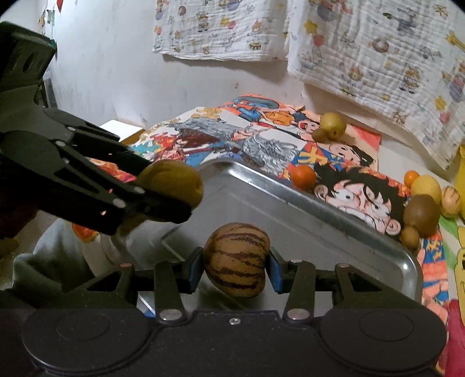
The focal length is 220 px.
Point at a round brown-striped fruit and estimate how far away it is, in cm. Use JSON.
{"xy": [236, 250], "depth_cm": 11.9}
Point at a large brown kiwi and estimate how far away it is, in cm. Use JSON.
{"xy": [422, 212], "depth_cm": 20.2}
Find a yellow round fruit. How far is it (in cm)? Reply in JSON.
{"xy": [331, 122], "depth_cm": 37.5}
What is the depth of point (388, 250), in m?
0.195
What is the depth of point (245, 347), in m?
0.044
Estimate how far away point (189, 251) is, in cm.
20.3
